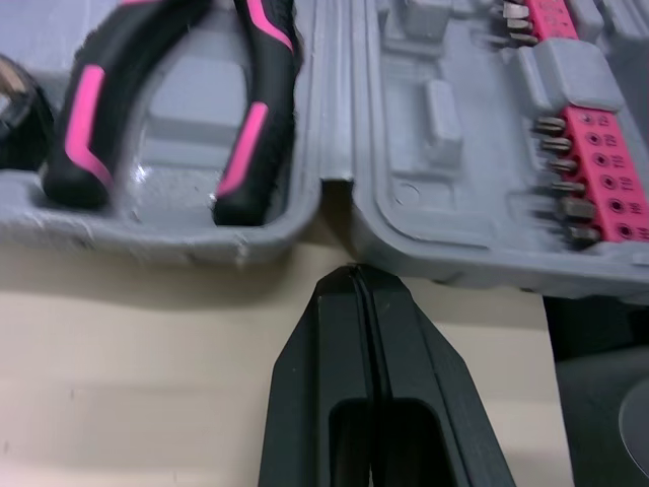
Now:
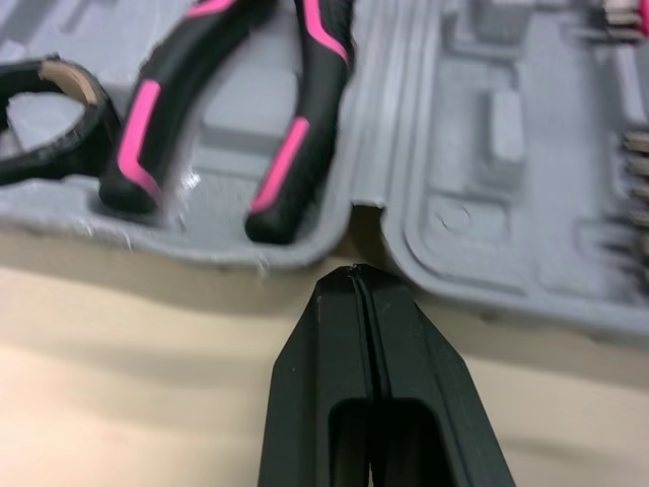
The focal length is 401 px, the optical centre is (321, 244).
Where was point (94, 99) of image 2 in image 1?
moved
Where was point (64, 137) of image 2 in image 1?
out of view
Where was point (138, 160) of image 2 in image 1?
moved
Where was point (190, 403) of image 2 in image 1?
out of view
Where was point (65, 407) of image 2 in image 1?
out of view
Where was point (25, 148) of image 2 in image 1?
out of view
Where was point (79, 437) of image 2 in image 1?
out of view
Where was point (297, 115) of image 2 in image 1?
moved
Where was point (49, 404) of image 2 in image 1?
out of view
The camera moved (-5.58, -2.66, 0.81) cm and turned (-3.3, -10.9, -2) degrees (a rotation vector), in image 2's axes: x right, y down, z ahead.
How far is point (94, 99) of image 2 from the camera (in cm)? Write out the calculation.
In image 1: it moved, so can't triangulate
Depth ≈ 10.4 cm
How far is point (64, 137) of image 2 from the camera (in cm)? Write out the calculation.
In image 1: out of view, so can't triangulate
Depth ≈ 9.8 cm
